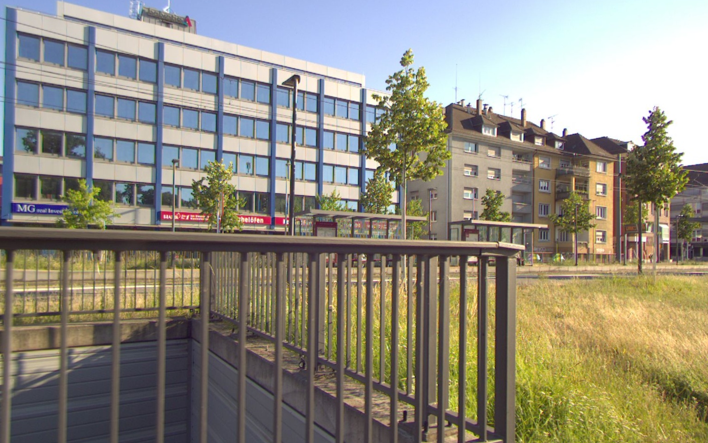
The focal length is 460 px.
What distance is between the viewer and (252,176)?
42.1m

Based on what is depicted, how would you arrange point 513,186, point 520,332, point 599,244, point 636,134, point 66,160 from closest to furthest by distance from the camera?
point 520,332
point 636,134
point 66,160
point 513,186
point 599,244

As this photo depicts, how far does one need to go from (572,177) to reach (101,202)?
62.6 m

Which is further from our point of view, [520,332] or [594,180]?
[594,180]

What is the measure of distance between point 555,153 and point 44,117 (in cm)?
6262

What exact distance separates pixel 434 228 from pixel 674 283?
42.1m

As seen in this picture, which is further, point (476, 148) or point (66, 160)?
point (476, 148)

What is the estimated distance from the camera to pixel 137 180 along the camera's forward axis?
36766 millimetres

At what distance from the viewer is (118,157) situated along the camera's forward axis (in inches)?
1423

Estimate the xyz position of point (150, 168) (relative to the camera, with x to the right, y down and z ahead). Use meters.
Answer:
(-16.84, -4.20, 37.20)

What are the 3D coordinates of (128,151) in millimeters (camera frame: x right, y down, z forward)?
(-20850, -6243, 41543)

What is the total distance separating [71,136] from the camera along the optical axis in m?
36.4

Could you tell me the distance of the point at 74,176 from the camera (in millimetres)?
35115

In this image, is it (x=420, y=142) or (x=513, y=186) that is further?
(x=513, y=186)

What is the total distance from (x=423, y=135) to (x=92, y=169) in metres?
33.2

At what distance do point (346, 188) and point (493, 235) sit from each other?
19.4m

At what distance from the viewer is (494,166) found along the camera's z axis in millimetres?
61086

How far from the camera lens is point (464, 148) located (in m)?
57.9

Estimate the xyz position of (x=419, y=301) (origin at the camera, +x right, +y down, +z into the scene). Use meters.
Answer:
(0.36, 0.43, 2.54)

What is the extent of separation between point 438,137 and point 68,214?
29413mm

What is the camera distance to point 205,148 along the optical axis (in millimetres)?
41055

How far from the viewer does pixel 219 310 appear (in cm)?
570

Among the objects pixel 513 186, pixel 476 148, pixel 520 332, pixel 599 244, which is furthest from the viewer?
pixel 599 244
